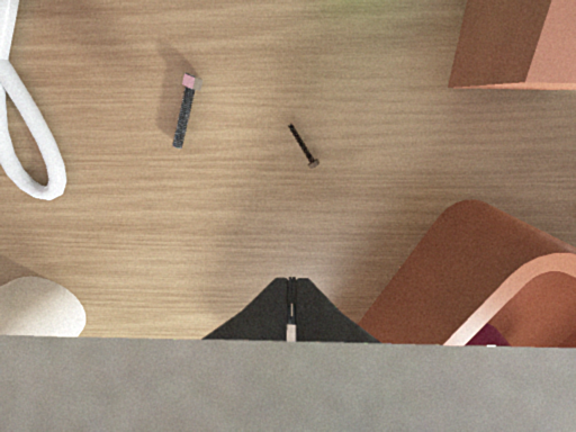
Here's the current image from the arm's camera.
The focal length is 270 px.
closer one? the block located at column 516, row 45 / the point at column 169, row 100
block located at column 516, row 45
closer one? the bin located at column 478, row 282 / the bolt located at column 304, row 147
bin
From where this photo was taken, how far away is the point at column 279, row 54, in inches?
4.6
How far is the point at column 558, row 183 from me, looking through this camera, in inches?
5.3
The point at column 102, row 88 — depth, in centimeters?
12.5
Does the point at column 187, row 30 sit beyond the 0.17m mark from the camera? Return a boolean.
false
